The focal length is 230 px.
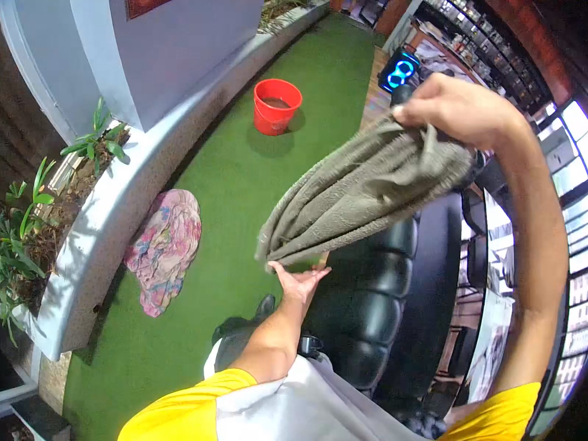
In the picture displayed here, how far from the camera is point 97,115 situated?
2.121 feet

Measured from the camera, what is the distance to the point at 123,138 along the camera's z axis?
95.0 cm

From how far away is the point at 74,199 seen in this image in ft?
2.317

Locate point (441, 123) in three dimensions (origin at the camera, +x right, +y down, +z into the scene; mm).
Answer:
(131, -81, 153)

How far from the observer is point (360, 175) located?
0.927 ft

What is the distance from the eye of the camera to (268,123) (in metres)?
1.515

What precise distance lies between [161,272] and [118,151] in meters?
0.718

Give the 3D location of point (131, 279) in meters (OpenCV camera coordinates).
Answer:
(-0.960, 0.367, 1.065)

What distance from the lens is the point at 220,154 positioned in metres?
1.528

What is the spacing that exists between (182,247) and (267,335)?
1061 millimetres

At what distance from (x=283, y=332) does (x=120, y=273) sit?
4.095ft

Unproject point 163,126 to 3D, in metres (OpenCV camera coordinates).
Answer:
(-0.683, -0.499, 0.980)

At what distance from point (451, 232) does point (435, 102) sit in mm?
1528

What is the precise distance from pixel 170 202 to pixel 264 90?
0.991 m

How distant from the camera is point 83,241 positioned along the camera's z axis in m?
0.680

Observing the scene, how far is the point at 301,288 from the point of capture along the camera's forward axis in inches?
22.77

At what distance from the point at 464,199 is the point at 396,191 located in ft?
6.662

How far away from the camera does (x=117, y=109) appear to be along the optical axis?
2.497 feet
